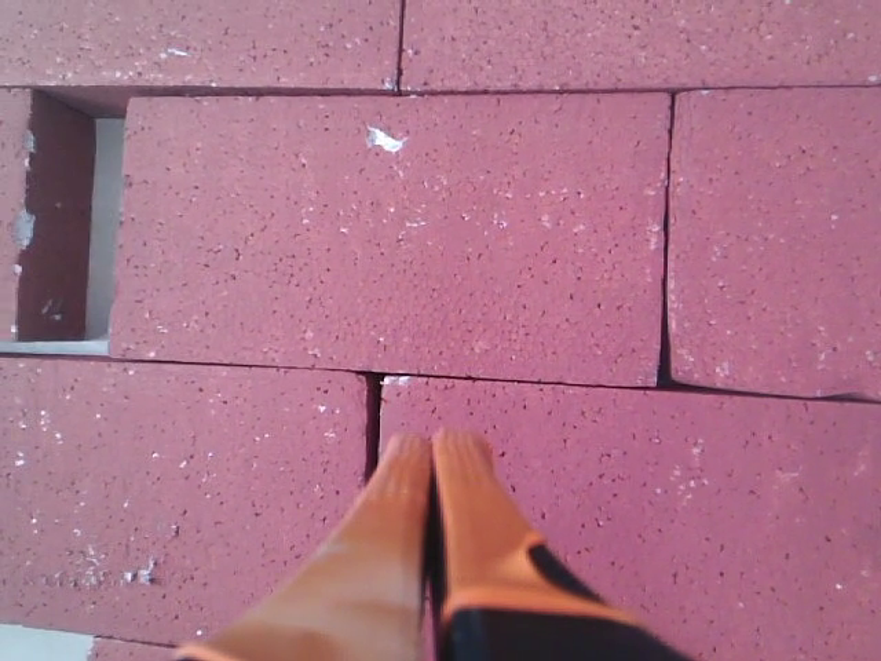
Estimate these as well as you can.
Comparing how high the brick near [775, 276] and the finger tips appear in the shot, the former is higher.
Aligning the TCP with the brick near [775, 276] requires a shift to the right.
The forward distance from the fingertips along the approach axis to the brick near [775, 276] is 14.5 centimeters.
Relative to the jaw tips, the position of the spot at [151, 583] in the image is lower.
